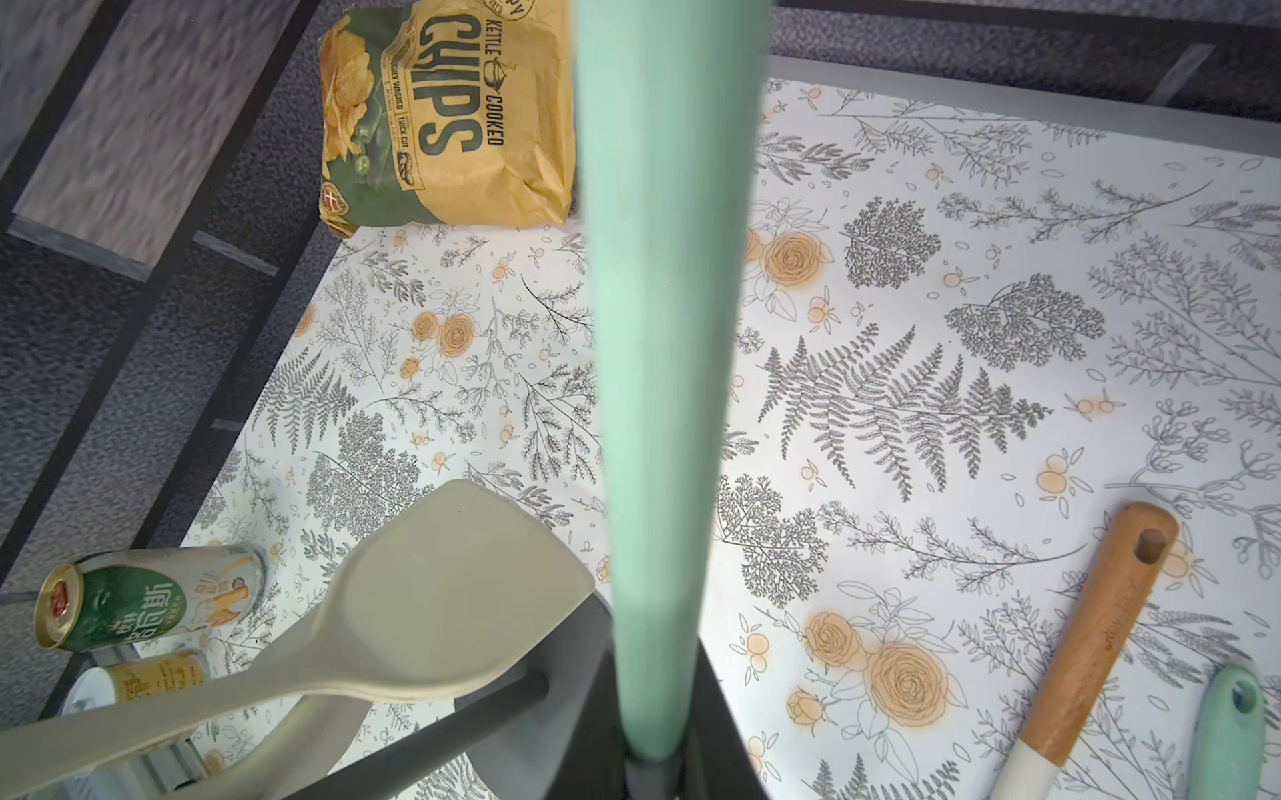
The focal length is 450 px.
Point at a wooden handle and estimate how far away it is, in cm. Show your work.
Pixel: (1127, 562)
Opposite edges: (1037, 751), (1155, 506)
Apparent span = √((1155 - 1037)² + (751 - 506)²) = 272 px
Real span ≈ 12.5 cm
Distance from the camera = focal length · real span / apparent span = 450 · 12.5 / 272 = 20.7 cm
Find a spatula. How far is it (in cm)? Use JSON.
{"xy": [415, 604], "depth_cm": 17.3}
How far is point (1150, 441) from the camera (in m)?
0.24
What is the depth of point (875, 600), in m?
0.26
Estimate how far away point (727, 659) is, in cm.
27.7
